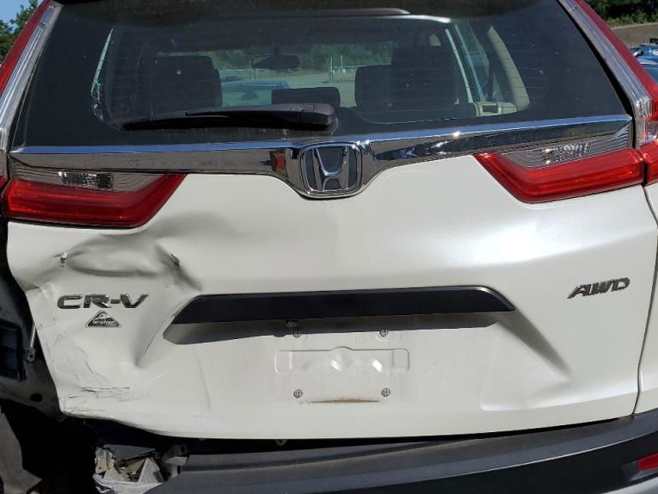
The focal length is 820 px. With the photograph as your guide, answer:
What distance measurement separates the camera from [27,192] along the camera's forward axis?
1.97m

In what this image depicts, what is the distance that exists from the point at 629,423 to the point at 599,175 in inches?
24.4

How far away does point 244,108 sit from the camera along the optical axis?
1.97 metres

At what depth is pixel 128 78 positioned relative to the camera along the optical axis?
2.12m

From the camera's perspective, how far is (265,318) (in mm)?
1904

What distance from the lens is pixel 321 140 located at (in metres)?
1.91

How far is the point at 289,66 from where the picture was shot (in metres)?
2.22

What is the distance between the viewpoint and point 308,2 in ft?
7.11

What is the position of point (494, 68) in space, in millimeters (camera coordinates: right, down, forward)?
(474, -513, 2362)

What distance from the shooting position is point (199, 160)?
1.90 m

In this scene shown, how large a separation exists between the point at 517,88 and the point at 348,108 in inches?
19.9

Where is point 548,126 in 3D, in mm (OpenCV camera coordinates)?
(538, -297, 2023)

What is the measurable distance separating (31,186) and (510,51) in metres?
1.33

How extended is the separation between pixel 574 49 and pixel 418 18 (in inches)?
16.6

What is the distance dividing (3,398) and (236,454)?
0.70m

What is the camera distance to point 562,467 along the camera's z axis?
6.40 ft

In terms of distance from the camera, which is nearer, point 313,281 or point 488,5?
point 313,281

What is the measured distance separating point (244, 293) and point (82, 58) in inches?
30.5

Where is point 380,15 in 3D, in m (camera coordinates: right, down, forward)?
(0.14, -0.62, 2.21)
